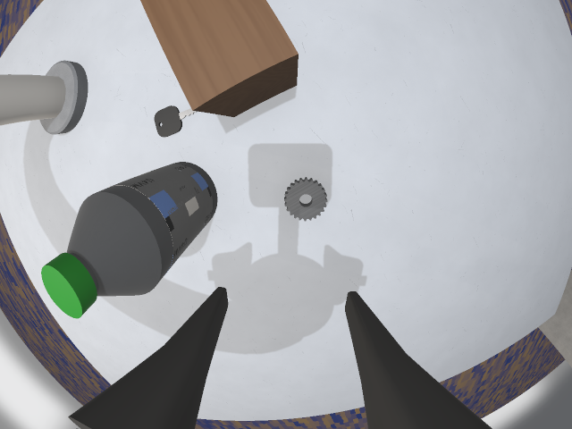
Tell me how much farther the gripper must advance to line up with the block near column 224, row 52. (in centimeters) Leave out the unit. 2.5
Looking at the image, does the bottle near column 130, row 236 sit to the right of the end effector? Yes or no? No
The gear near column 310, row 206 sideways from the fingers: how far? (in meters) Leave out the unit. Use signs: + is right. +0.019
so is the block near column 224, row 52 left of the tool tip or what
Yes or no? Yes
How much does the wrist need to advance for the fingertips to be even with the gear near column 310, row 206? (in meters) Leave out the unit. 0.108
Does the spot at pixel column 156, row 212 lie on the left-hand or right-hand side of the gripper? left
